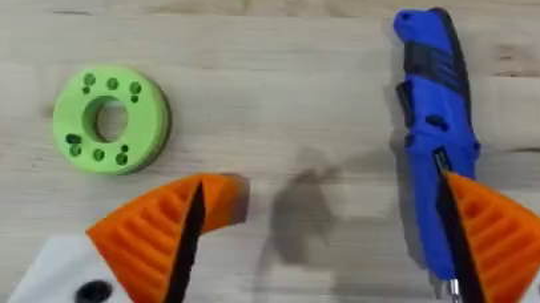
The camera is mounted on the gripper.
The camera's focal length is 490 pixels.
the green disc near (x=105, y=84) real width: 3.6 inches
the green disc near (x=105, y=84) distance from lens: 15.2 inches
